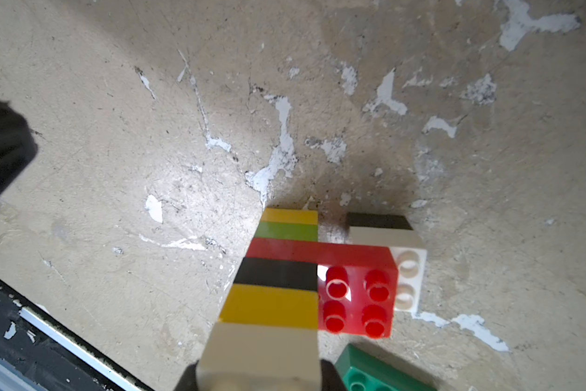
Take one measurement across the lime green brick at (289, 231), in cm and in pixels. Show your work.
Real span ~ 3.0 cm
Opposite edges: (257, 229), (317, 233)
Span in the image = sqrt((317 - 257)**2 + (233 - 229)**2) = 60 px
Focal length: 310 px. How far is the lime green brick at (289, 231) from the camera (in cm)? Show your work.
Distance = focal length * real span / span in the image = 310 * 3.0 / 60 = 15.5 cm
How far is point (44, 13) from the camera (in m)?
0.185
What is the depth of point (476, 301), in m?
0.182
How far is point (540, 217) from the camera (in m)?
0.165
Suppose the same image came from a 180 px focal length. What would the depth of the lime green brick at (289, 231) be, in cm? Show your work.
Distance = focal length * real span / span in the image = 180 * 3.0 / 60 = 9.0 cm
